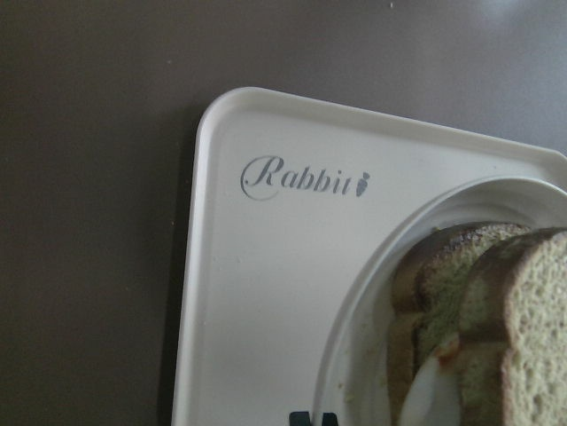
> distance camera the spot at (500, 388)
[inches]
approx. 4.9 inches
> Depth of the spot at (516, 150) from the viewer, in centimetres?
approx. 31.9 centimetres
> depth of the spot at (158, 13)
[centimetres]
approx. 23.6 centimetres
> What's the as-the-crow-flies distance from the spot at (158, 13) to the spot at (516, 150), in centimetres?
approx. 27.4 centimetres
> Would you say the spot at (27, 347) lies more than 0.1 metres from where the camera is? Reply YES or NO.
YES
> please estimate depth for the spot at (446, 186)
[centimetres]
approx. 29.8 centimetres
